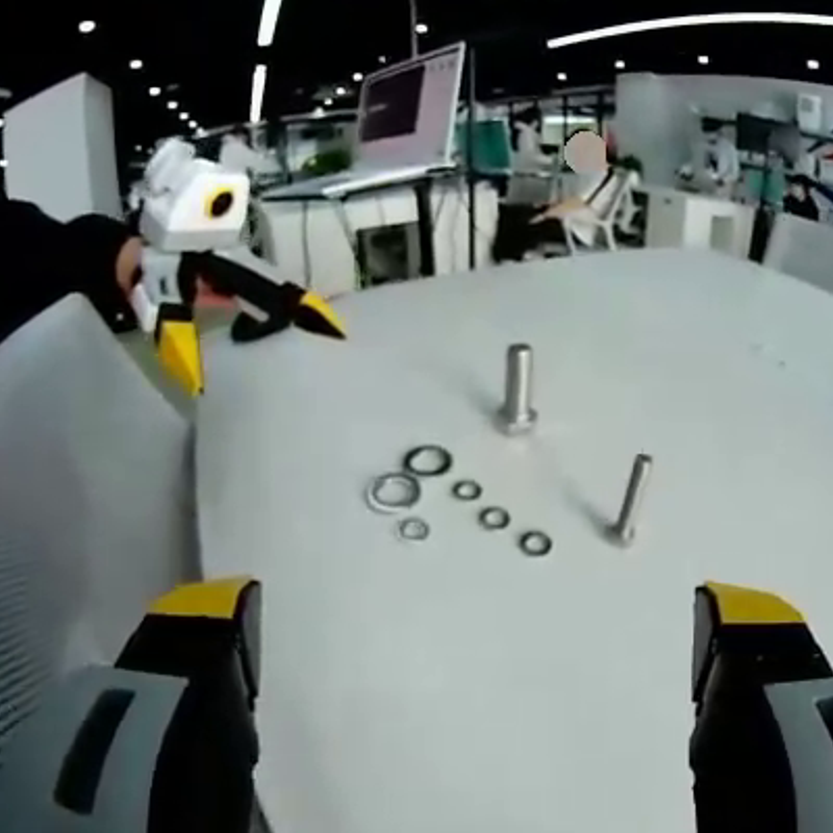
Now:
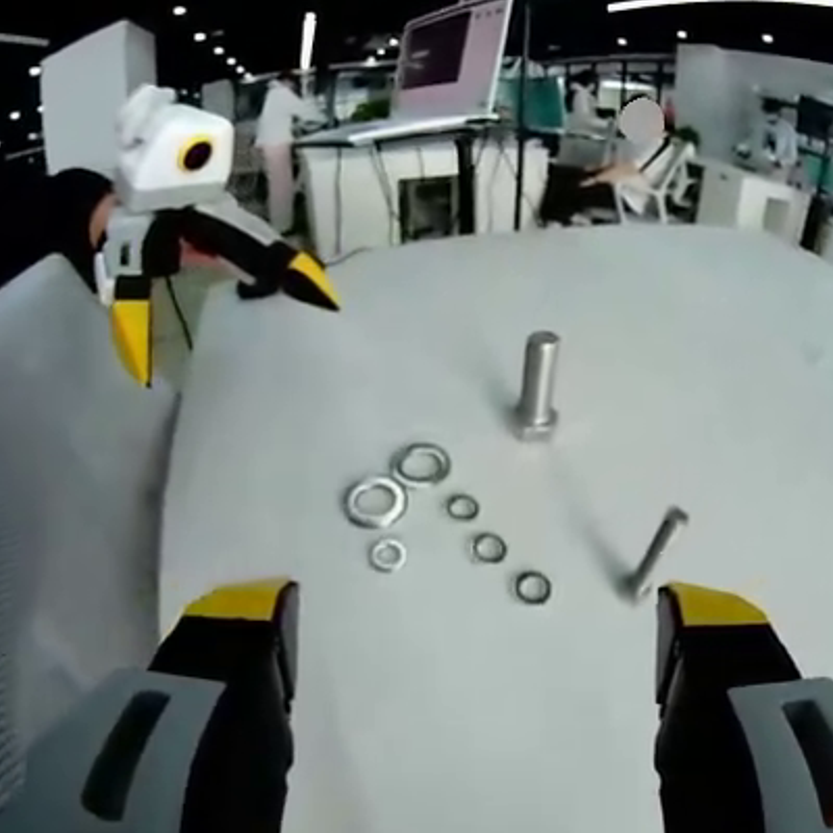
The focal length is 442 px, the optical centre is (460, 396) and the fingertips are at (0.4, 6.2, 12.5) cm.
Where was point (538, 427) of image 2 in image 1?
[521, 424]
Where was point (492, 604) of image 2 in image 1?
[501, 559]
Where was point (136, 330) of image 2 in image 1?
[187, 346]
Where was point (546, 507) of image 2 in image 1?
[537, 482]
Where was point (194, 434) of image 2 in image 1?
[221, 453]
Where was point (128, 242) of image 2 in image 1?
[164, 276]
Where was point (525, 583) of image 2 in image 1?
[529, 541]
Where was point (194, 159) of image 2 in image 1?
[218, 207]
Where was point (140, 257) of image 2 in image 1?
[177, 288]
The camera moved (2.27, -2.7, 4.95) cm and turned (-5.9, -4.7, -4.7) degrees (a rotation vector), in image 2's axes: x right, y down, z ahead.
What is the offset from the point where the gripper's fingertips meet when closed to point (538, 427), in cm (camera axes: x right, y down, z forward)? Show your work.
In image 1: (521, 424)
Lens distortion: small
Corrected for the turn = (521, 424) rotated by (5.9, 4.7, 4.7) degrees = (558, 385)
Shift in y = 385 - 427 = -42 px
Pixels from centre = 385 - 396 = -11 px
Depth = (focal length · move down - pixels from centre · move ahead) / shift = (442 · (-2.7) - (-11) · 4.95) / (-42) = (-1193.4 - (-54.45)) / (-42) = -1138.95 / (-42) = 27.1 cm
Right of the camera = (x - centre x) · depth / focal length = (538 - 460) · 27.1 / 442 = 4.8 cm
Down from the camera = (y - centre y) · depth / focal length = (427 - 396) · 27.1 / 442 = 1.9 cm
From the fingertips = (right, down, depth) - fingertips = (4.8, 1.9, 27.1) - (0.4, 6.2, 12.5) = (4.4, -4.3, 14.6) cm
Between the fingers? no
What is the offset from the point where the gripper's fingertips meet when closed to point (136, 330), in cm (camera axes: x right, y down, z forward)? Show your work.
In image 1: (187, 346)
Lens distortion: too large to triangulate
Depth by eye ≈ 16.7 cm
Right of the camera ≈ -15.4 cm
Down from the camera ≈ -3.1 cm
From the fingertips = (right, down, depth) - fingertips = (-15.4, -3.1, 16.7) - (0.4, 6.2, 12.5) = (-15.8, -9.3, 4.2) cm
Between the fingers? no
